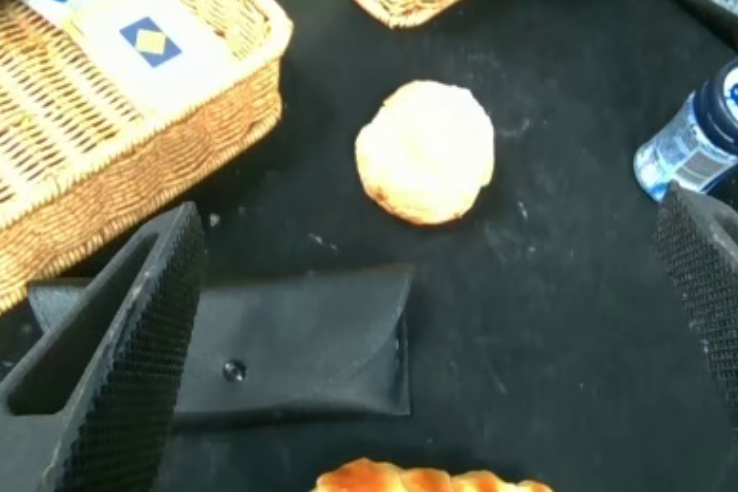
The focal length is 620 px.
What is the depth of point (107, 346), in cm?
8.2
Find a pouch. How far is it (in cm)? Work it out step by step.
Position in the image: (298, 337)
Edge pixels: (289, 280), (297, 419)
Size in the image = √((297 - 289)² + (419 - 280)²) = 139 px
Real size ≈ 6.3 cm
Depth = focal length · real size / size in the image = 620 · 6.3 / 139 = 28.1 cm
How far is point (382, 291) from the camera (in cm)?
28.7
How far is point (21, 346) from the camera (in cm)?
28.3
